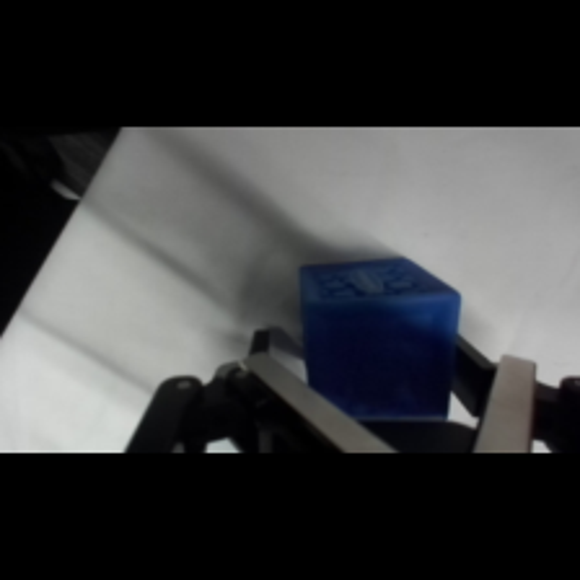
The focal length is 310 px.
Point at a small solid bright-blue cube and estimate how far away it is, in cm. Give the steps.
Location: (381, 337)
Opposite edges: (306, 339), (454, 339)
Size in pixels = 454 - 306 = 148 px
Physical size ≈ 5.4 cm
Depth = focal length · physical size / size in pixels = 310 · 5.4 / 148 = 11.3 cm
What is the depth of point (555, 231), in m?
0.150
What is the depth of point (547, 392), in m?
0.101
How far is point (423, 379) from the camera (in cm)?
11.9
